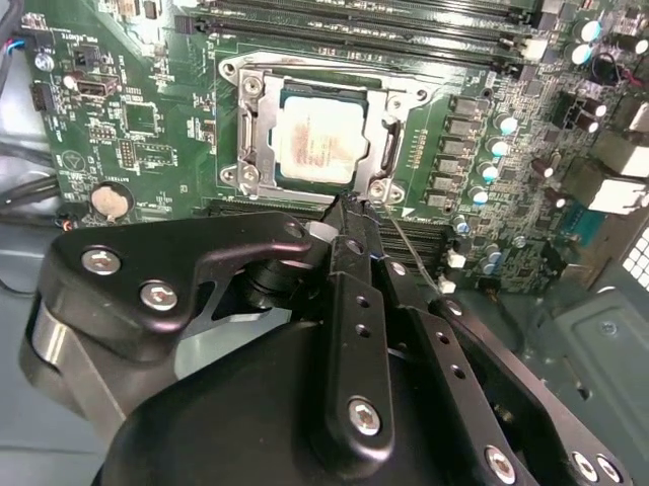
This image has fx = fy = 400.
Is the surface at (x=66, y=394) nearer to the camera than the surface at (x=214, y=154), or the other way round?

the surface at (x=66, y=394)

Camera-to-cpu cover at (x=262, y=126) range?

about 19.9 centimetres

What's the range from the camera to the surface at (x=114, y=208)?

about 22.7 centimetres

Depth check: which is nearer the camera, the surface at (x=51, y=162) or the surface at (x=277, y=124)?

the surface at (x=277, y=124)

